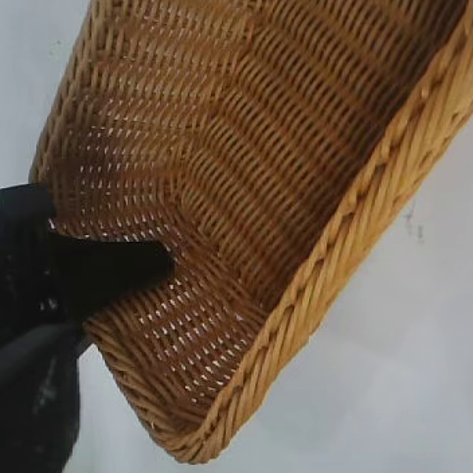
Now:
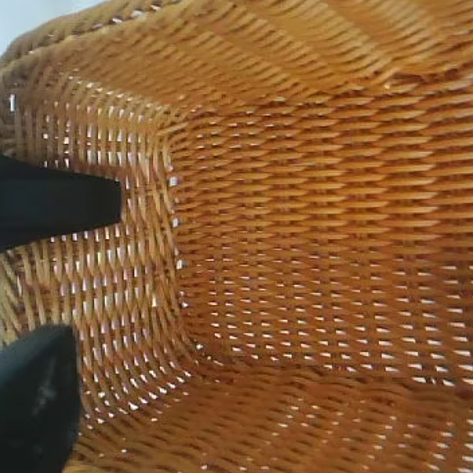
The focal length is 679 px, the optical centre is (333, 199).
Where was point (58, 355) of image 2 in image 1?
on the gripper
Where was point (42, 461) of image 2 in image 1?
on the gripper
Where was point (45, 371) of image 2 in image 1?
on the gripper
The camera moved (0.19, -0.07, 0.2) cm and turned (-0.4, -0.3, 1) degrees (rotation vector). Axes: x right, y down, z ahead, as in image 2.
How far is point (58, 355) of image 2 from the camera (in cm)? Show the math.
Same point in image 1: it moves with the camera, so can't triangulate
Depth by eye ~ 11.0 cm
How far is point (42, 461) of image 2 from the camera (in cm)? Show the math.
Same point in image 1: it moves with the camera, so can't triangulate
Depth by eye ~ 10.6 cm
